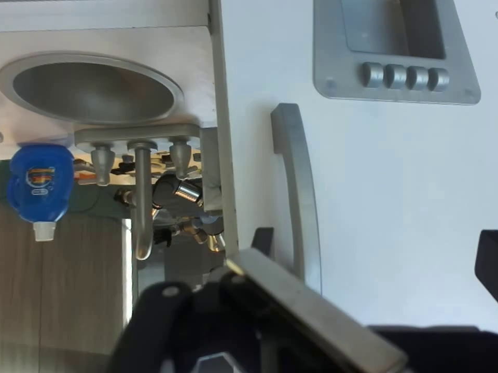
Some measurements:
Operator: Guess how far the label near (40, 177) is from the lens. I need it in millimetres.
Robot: about 490 mm
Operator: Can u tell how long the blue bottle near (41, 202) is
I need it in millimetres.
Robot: about 114 mm
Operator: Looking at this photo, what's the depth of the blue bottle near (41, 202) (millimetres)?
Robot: about 489 mm
